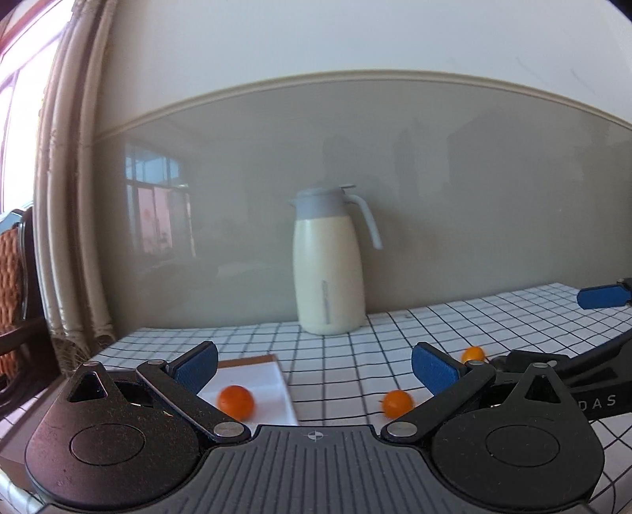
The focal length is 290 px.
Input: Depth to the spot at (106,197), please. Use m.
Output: approx. 0.65 meters
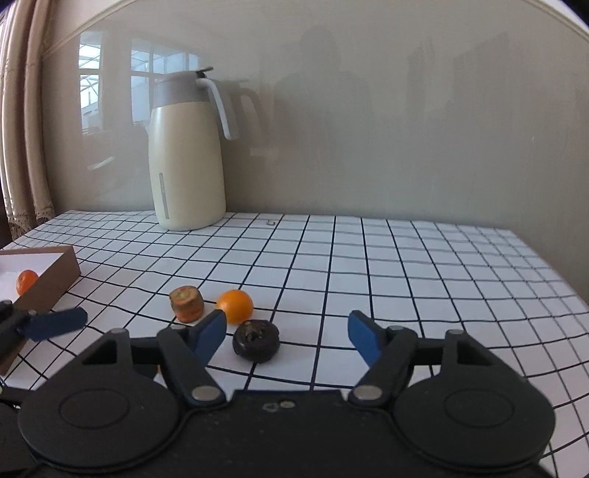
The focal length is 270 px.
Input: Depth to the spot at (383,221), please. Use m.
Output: approx. 0.47 meters
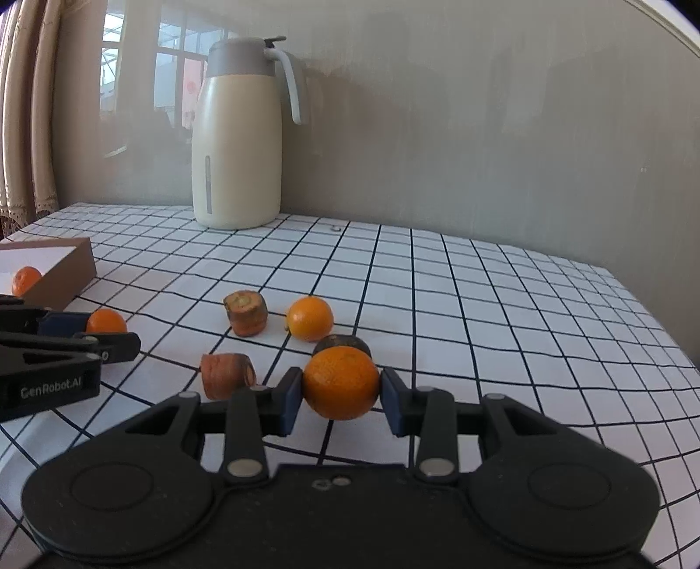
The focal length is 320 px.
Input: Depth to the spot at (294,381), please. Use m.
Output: approx. 0.13 meters
